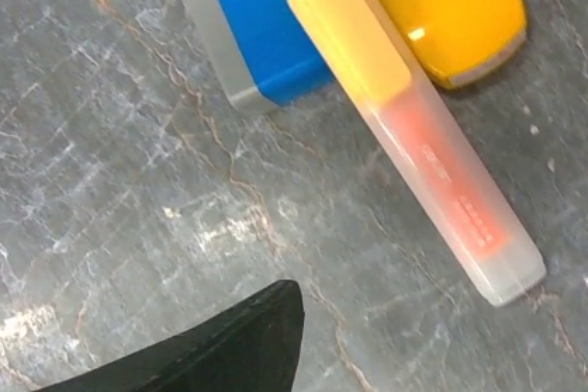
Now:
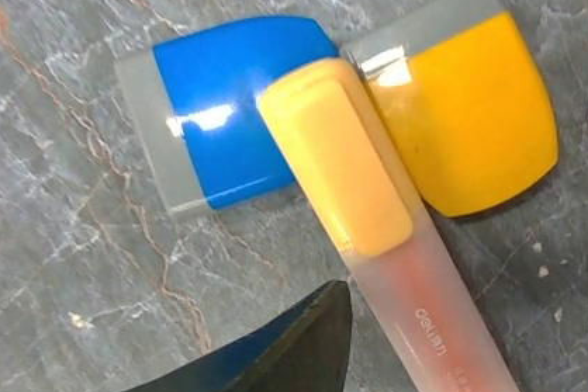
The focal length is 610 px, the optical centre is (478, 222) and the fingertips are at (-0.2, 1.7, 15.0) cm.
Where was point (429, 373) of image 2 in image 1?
[438, 200]
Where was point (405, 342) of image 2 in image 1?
[416, 174]
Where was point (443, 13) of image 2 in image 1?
out of view
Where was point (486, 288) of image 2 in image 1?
[486, 148]
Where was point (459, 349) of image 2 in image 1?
[462, 179]
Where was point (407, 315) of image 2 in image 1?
[415, 151]
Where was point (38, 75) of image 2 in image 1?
[131, 28]
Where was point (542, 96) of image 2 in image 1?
out of view
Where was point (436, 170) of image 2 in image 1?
[428, 40]
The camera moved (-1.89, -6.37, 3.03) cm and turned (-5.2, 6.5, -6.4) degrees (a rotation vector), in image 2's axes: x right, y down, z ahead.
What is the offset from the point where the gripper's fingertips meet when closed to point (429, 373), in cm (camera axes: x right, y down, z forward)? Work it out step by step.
Same point in image 1: (438, 200)
Lens distortion: small
Without the rotation = (438, 200) rotated by (5.2, -6.5, 6.4) degrees = (373, 135)
Disparity in y = 135 - 373 = -238 px
Pixels from centre = 135 - 222 = -87 px
Depth = (focal length · move down - pixels from centre · move ahead) / disparity = (610 · (-6.37) - (-87) · 3.03) / (-238) = (-3885.7 - (-263.61)) / (-238) = -3622.09 / (-238) = 15.2 cm
Right of the camera = (x - centre x) · depth / focal length = (429 - 478) · 15.2 / 610 = -1.2 cm
Down from the camera = (y - centre y) · depth / focal length = (373 - 222) · 15.2 / 610 = 3.8 cm
From the fingertips = (right, down, depth) - fingertips = (-1.2, 3.8, 15.2) - (-0.2, 1.7, 15.0) = (-1.0, 2.1, 0.2) cm
Between the fingers? maybe
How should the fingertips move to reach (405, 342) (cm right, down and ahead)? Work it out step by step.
Same point in image 1: (416, 174)
Lens distortion: small
Without the rotation = (416, 174) rotated by (5.2, -6.5, 6.4) degrees = (353, 106)
Disparity in y = 106 - 342 = -236 px
Pixels from centre = 106 - 222 = -116 px
Depth = (focal length · move down - pixels from centre · move ahead) / disparity = (610 · (-6.37) - (-116) · 3.03) / (-236) = (-3885.7 - (-351.48)) / (-236) = -3534.22 / (-236) = 15.0 cm
Right of the camera = (x - centre x) · depth / focal length = (405 - 478) · 15.0 / 610 = -1.8 cm
Down from the camera = (y - centre y) · depth / focal length = (342 - 222) · 15.0 / 610 = 3.0 cm
From the fingertips = (right, down, depth) - fingertips = (-1.8, 3.0, 15.0) - (-0.2, 1.7, 15.0) = (-1.6, 1.3, 0.0) cm
Between the fingers? yes
